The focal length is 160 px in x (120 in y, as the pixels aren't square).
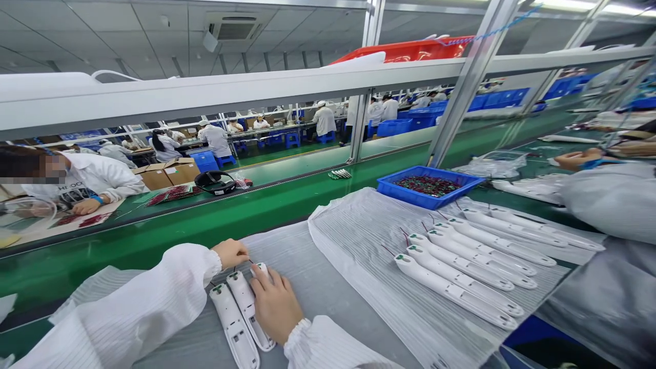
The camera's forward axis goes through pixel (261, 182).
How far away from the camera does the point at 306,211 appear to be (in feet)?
1.943

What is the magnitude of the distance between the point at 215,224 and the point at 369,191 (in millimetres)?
569

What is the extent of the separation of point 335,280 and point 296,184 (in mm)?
513

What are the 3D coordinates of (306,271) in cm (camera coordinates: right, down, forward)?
(9.7, 25.5, 34.9)

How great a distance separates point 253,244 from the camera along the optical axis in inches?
17.15

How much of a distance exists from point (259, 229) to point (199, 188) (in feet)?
1.693

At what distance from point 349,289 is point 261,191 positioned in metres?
0.530

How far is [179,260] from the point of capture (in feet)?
0.842

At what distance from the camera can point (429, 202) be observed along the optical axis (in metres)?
0.459

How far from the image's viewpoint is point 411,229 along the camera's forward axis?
16.17 inches

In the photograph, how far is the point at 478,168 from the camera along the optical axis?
0.649m

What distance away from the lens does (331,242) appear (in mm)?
412

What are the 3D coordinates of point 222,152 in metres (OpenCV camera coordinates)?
(-0.853, -0.853, 3.440)

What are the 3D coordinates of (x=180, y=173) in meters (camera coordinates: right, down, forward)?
(-0.919, -0.142, 1.824)

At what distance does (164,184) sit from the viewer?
1783 millimetres

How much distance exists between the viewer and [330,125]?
4.099 meters
